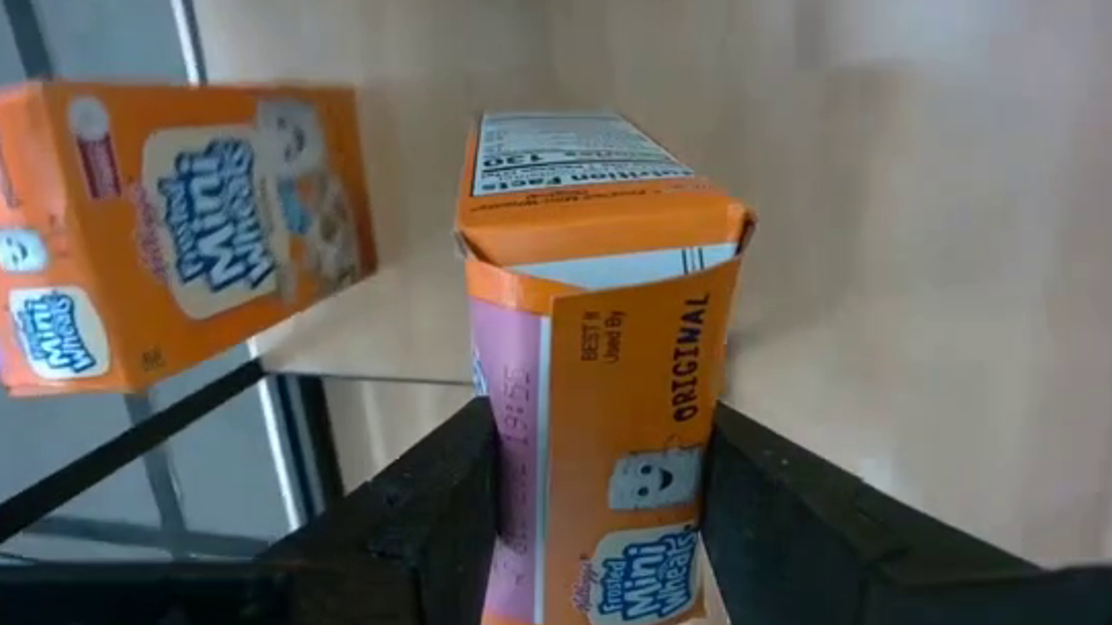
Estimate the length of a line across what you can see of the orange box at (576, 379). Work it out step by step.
Real size ≈ 3.3 cm
Edges: (476, 379), (723, 379)
Size in pixels = 723 - 476 = 247 px
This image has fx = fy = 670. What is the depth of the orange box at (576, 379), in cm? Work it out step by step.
Distance = focal length * real size / size in pixels = 670 * 3.3 / 247 = 9.0 cm
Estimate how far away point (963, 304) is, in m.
0.253
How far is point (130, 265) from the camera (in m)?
0.160
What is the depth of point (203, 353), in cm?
18.1
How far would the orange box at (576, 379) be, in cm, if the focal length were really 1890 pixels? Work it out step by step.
Distance = focal length * real size / size in pixels = 1890 * 3.3 / 247 = 25.3 cm
